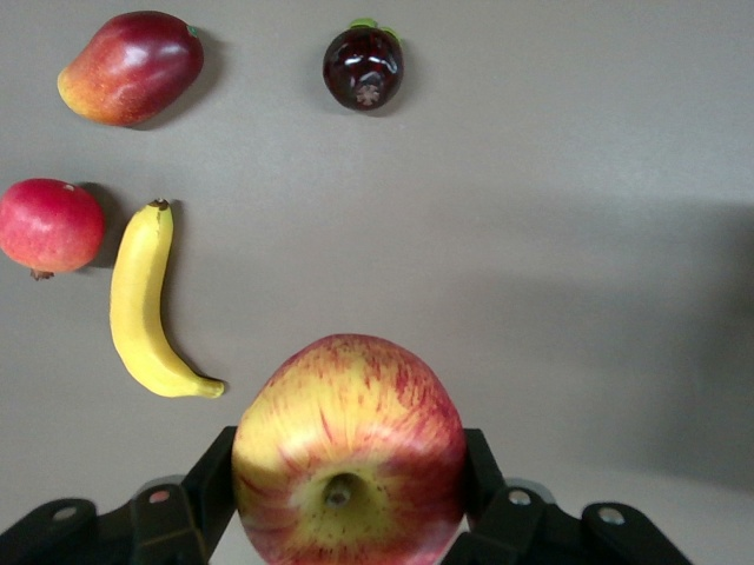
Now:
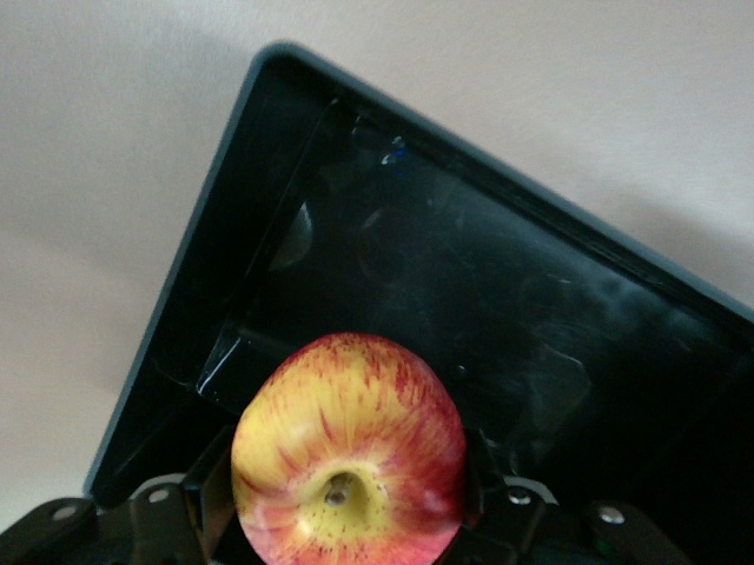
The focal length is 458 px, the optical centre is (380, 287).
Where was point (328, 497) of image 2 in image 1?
moved
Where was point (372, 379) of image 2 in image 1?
moved
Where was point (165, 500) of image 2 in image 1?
on the gripper
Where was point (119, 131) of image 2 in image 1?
[438, 325]
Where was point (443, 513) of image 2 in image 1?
moved
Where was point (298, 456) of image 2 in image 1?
moved
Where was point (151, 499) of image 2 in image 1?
on the gripper
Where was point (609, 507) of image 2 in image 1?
on the gripper
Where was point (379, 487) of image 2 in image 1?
moved
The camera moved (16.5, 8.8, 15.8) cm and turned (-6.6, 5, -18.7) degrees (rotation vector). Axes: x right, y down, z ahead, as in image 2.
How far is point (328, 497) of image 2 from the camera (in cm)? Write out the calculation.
In image 1: it moved, so can't triangulate
Estimated depth ≈ 12.2 cm
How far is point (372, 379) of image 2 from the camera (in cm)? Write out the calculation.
In image 1: it moved, so can't triangulate
Estimated depth ≈ 12.5 cm
